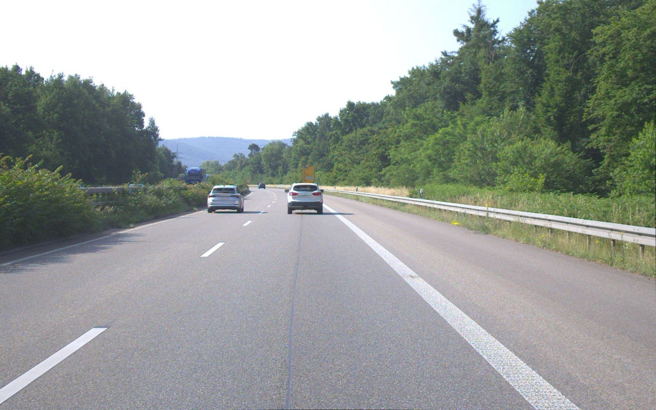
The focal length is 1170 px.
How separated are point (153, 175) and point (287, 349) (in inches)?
1687

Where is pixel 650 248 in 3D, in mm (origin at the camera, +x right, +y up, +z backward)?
(5854, -849, -21143)

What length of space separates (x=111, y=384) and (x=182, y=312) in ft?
15.9

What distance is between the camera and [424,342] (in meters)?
11.3

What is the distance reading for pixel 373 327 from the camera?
12520 mm

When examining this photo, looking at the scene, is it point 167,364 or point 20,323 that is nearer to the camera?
point 167,364

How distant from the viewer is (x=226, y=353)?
10.5 metres

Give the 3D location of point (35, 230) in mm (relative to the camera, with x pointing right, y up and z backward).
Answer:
(-6694, -686, -26984)

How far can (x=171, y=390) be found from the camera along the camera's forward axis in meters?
8.71

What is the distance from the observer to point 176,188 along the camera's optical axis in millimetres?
62373

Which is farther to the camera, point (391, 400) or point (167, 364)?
point (167, 364)

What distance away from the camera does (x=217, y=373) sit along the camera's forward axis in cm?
941

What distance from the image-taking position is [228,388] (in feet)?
28.8

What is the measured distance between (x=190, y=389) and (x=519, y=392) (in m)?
2.42

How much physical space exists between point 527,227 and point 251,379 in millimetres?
22837

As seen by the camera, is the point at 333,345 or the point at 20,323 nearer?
the point at 333,345

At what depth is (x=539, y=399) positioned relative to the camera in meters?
8.46

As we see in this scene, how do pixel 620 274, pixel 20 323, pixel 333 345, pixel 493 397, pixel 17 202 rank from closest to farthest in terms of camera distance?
1. pixel 493 397
2. pixel 333 345
3. pixel 20 323
4. pixel 620 274
5. pixel 17 202

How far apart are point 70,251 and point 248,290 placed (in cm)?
982

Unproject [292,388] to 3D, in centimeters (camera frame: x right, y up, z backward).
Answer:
(-25, -140, -876)

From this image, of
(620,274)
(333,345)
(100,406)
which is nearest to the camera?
(100,406)

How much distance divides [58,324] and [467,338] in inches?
171

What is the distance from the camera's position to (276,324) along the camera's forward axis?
1261 cm
